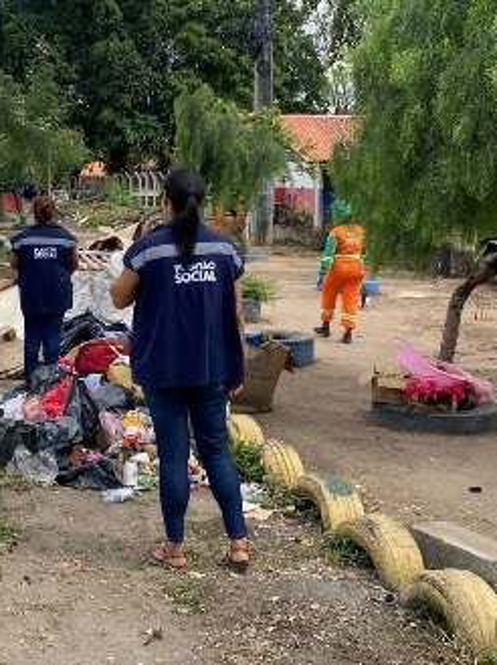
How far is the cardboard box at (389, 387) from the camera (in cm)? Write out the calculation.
Edges: (370, 388), (406, 388)
True size ~ 28.6 cm
Size in the image = 406 - 370 = 36 px
Focal length ~ 1080 px
Depth = focal length * true size / size in the image = 1080 * 28.6 / 36 = 858.0 cm
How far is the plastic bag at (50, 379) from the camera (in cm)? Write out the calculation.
Edges: (27, 391), (61, 365)
True size ~ 32.1 cm
Size in the image = sqrt((61 - 27)**2 + (391 - 365)**2) = 43 px
Depth = focal length * true size / size in the image = 1080 * 32.1 / 43 = 806.2 cm
